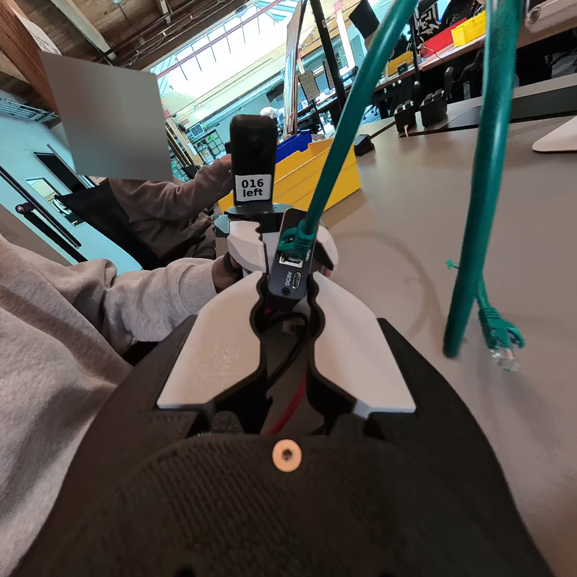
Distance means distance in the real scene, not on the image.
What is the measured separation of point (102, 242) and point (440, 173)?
5.052 m

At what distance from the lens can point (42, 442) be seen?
19.1cm

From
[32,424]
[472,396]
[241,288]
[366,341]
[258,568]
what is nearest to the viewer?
[258,568]

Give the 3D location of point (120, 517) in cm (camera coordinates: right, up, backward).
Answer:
(-2.9, -4.0, -4.2)

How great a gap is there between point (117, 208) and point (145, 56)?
18.697 feet

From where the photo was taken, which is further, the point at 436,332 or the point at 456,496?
the point at 436,332

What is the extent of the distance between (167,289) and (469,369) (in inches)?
13.48

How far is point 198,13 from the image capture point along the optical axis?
4.469 m

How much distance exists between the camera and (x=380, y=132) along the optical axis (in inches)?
31.17

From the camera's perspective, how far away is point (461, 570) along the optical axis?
3.8 cm

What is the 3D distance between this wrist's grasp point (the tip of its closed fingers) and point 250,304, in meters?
0.049

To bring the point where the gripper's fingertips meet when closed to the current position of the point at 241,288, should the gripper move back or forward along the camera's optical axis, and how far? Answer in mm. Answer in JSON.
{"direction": "back", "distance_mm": 34}

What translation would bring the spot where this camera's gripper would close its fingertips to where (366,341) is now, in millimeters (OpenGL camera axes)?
(27, -26, 61)

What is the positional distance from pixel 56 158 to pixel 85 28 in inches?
77.39

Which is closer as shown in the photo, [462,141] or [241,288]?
[241,288]

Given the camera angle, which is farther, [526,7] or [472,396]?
[526,7]

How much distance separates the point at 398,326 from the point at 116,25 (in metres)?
6.718

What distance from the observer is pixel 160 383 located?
6.9cm

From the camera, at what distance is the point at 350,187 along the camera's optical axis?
0.493 metres

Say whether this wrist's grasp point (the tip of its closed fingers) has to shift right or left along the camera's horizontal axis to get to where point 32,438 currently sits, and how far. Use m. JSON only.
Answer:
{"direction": "left", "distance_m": 0.197}

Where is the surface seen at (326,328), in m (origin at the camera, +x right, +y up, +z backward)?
(0.014, -0.015, -0.090)

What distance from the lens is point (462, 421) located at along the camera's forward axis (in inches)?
2.41

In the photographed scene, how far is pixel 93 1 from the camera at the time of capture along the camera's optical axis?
3.550m

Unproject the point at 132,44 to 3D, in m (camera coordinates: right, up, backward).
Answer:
(-2.838, 4.462, -4.418)

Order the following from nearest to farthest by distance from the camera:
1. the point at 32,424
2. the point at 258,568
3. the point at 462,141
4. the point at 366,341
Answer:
the point at 258,568 → the point at 366,341 → the point at 32,424 → the point at 462,141

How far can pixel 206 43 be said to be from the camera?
4.975 m

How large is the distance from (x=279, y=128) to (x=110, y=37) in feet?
11.922
